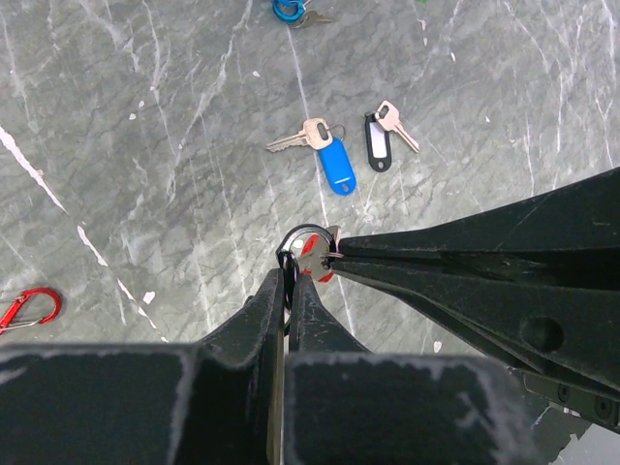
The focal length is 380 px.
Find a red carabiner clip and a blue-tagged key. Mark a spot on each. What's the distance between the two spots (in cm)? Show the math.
Red carabiner clip: pixel (50, 317), depth ≈ 23.2 cm
Blue-tagged key: pixel (334, 160), depth ≈ 29.8 cm
Offset in the image plane ≈ 21.0 cm
Depth offset = 29.8 - 23.2 = 6.6 cm
Straight-line distance = sqrt(offset in the image plane^2 + depth offset^2) = sqrt(21.0^2 + 6.6^2) = 22.0 cm
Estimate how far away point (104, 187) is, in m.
0.25
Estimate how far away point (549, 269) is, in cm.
9.8
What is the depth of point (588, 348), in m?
0.08
